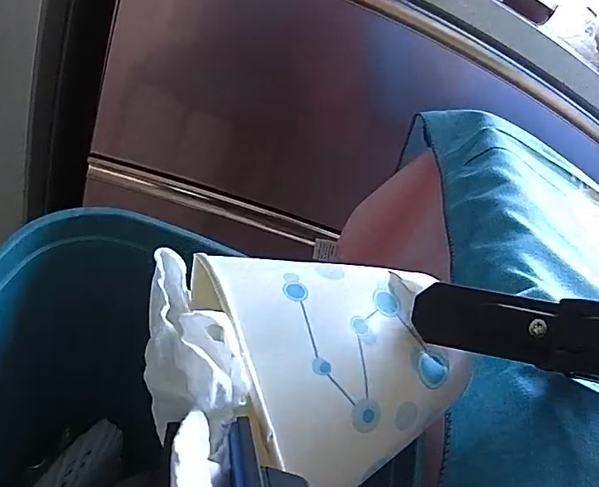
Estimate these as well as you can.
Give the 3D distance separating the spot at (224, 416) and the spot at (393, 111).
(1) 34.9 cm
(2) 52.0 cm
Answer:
2
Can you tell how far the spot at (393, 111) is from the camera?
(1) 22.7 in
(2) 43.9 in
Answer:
1
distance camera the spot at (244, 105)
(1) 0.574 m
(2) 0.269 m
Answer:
1
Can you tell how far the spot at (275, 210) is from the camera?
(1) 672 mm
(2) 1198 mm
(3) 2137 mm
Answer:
1
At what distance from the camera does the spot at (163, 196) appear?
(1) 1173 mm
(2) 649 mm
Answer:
2
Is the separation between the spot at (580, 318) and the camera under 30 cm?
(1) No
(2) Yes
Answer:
2
